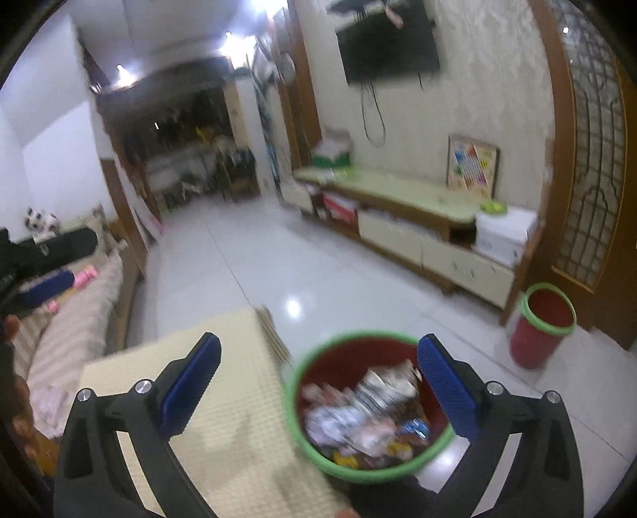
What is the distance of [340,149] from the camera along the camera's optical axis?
1750mm

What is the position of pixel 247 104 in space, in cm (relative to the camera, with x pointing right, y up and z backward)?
(-89.1, 203.2, -247.6)

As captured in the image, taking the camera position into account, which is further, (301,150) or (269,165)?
(269,165)

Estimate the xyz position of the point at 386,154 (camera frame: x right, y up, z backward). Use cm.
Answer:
(46.0, 76.7, -149.0)

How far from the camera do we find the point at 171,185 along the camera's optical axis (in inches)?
145.33

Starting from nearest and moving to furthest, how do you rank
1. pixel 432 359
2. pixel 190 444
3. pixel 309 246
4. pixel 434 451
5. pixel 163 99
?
pixel 432 359
pixel 434 451
pixel 190 444
pixel 309 246
pixel 163 99

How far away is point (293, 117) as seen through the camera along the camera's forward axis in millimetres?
2158

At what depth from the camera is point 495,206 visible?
0.841 m

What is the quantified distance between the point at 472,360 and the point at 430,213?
62.6 cm

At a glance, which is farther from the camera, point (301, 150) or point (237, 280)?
point (301, 150)

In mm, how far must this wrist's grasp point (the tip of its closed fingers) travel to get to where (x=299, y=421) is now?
223

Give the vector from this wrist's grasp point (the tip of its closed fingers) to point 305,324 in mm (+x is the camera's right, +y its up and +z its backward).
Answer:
(-58, -216, -937)

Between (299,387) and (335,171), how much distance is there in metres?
1.585

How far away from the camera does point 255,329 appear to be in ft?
1.540

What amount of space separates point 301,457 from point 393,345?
0.231 metres

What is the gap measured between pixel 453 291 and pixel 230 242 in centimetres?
170.7

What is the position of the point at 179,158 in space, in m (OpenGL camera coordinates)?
(-2.558, 1.998, -3.644)

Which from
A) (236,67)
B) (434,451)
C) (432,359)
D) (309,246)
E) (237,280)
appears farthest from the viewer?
(236,67)

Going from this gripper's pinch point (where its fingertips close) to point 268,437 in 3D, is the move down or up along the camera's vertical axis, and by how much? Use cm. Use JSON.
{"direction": "down", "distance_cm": 20.0}

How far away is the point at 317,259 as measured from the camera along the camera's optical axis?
1506 millimetres

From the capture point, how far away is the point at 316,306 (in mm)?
1155

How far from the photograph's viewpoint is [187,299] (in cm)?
136.9

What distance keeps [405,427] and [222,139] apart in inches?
143.76

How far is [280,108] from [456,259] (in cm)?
250.8

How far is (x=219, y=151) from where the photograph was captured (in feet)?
9.525

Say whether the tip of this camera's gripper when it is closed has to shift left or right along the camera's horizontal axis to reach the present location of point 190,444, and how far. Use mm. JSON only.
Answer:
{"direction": "left", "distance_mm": 197}

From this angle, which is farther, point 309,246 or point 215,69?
point 215,69
